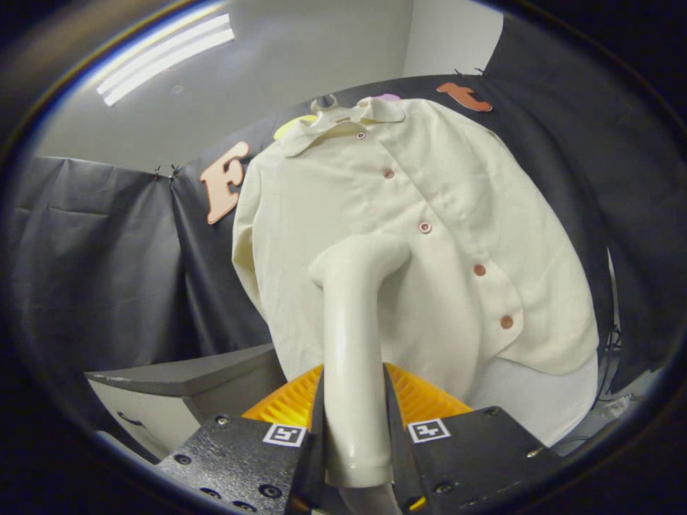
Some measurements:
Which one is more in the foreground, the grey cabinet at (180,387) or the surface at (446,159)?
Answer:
the grey cabinet at (180,387)
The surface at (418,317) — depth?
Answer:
22.2cm
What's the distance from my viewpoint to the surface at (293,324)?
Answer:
24.4cm
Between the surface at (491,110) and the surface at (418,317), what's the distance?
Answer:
100.7cm
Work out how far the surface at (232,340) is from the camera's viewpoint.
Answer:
66.9cm
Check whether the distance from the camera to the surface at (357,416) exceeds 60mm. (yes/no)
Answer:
yes
